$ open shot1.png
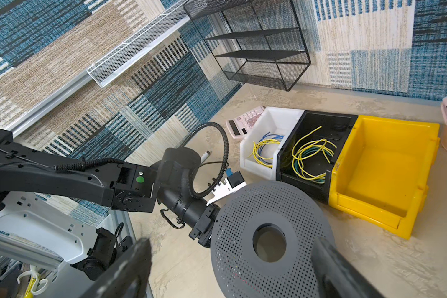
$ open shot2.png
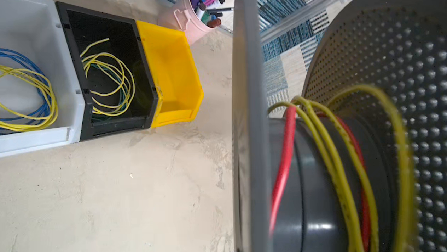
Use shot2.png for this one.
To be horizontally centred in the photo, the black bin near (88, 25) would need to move right.
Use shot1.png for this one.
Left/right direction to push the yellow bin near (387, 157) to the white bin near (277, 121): left.
